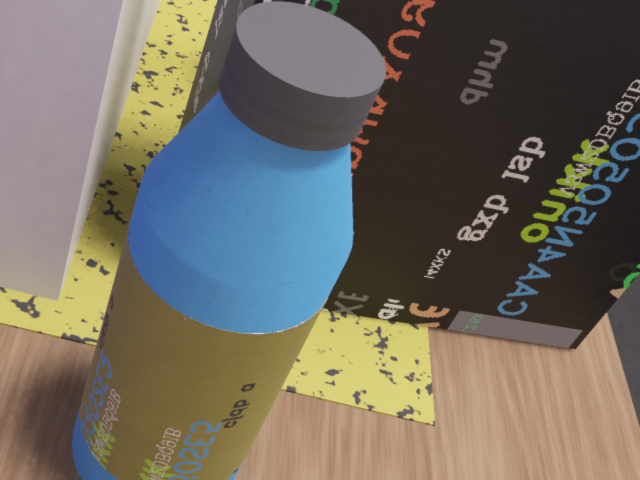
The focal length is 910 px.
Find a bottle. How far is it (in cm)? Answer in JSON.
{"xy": [230, 253], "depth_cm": 18.1}
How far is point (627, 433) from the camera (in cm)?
33.4
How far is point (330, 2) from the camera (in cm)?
23.6
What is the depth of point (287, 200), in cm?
17.8
